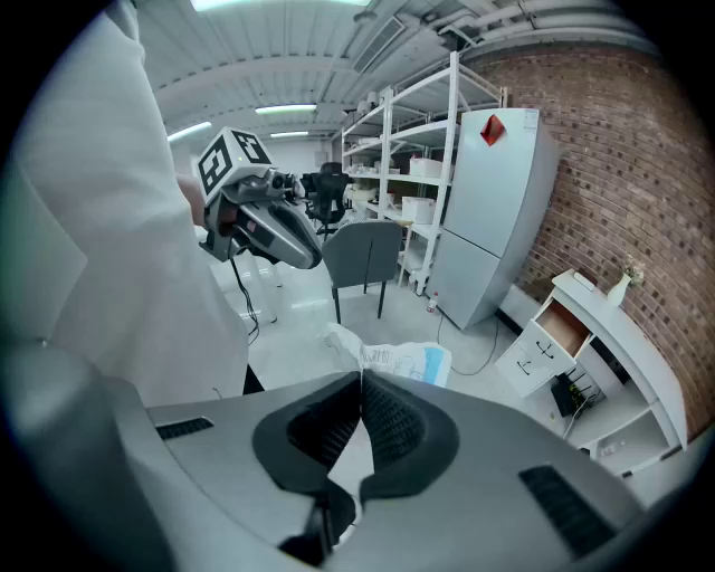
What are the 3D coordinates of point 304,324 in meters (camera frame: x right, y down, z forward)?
(-0.478, 0.333, 1.420)

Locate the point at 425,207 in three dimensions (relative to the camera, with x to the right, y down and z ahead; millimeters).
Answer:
(664, -800, 1556)

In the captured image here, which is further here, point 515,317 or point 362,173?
point 362,173

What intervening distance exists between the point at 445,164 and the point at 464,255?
72.6 cm

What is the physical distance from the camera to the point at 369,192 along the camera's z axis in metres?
2.761

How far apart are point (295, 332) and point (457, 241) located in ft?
5.011

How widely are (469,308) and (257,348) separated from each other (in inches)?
68.75

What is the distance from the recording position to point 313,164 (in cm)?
595.6

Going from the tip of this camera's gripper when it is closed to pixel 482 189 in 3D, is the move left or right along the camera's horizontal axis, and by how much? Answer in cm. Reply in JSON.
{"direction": "right", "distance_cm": 83.7}

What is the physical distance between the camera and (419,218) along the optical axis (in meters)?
1.609

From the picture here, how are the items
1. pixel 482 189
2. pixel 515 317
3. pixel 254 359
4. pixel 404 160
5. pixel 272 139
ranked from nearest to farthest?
1. pixel 482 189
2. pixel 254 359
3. pixel 515 317
4. pixel 404 160
5. pixel 272 139

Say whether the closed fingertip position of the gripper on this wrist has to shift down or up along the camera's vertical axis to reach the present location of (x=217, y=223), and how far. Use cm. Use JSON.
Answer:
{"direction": "up", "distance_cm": 13.6}

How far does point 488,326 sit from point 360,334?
4.235ft

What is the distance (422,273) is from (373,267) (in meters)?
0.847

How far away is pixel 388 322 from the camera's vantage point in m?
1.484

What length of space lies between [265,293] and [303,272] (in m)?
0.845

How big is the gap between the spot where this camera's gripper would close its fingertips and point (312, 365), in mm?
1189

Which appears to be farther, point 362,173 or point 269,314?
point 362,173

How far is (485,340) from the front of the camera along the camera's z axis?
1.312 meters

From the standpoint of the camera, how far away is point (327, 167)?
2.198m

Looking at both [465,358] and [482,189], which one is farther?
[465,358]

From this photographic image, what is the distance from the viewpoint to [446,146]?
98.5 centimetres

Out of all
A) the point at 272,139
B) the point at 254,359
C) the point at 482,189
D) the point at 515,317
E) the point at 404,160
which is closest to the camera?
the point at 482,189

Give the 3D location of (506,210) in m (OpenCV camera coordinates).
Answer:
(0.902, -0.465, 0.792)

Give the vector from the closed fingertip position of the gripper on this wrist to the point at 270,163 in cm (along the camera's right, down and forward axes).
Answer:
(-11.4, -22.1, 8.0)

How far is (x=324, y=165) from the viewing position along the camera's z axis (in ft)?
7.151

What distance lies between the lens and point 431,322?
1.492 meters
